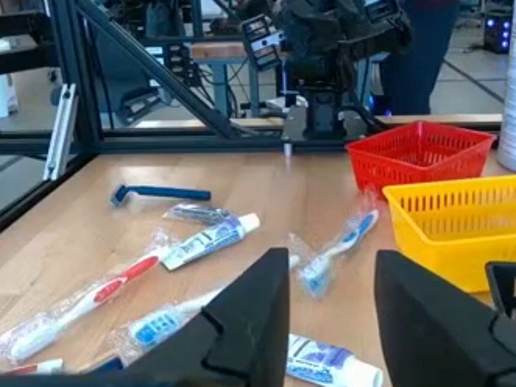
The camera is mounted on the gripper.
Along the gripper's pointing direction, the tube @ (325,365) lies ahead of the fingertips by 16cm.
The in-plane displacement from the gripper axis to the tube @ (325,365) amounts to 1cm to the right and 16cm down.
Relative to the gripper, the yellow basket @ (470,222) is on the right.
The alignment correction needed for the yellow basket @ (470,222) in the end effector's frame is 16cm to the right and 14cm down.
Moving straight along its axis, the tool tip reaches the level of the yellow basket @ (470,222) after 33cm.
